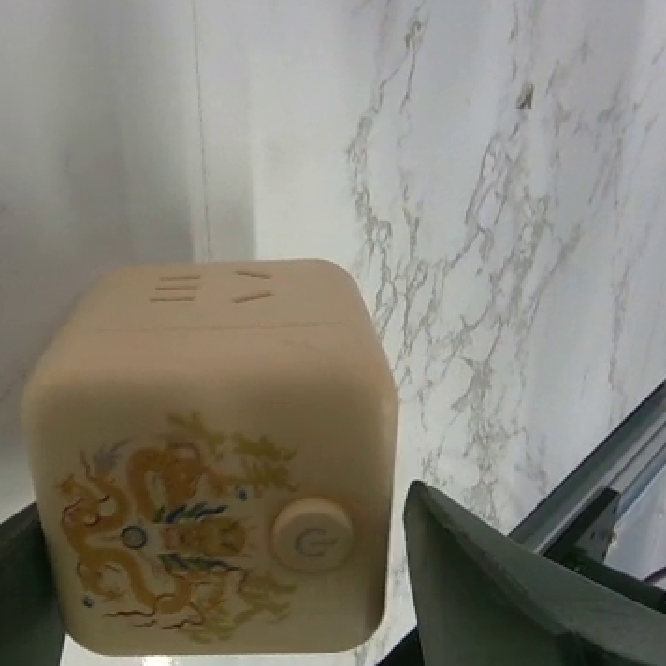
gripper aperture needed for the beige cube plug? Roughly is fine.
Roughly 5 cm
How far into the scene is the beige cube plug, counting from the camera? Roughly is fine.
Roughly 10 cm
